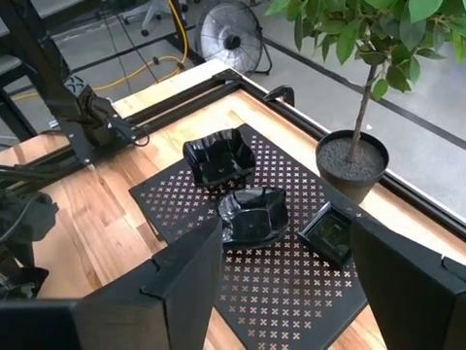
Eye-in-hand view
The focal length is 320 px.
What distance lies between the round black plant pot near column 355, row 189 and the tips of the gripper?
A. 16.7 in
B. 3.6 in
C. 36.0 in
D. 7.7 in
A. 16.7 in
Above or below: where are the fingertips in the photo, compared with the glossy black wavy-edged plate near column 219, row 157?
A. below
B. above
A. below
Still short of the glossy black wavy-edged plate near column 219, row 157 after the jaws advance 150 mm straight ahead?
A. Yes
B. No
A. Yes
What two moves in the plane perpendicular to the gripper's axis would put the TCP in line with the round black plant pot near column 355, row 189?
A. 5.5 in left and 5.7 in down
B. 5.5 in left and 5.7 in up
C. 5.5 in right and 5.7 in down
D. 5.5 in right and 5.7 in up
C. 5.5 in right and 5.7 in down
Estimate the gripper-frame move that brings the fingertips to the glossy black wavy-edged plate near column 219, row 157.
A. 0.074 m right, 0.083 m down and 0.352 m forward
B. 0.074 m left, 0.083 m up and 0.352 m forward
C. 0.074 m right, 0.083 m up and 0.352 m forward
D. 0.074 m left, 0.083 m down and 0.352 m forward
D. 0.074 m left, 0.083 m down and 0.352 m forward
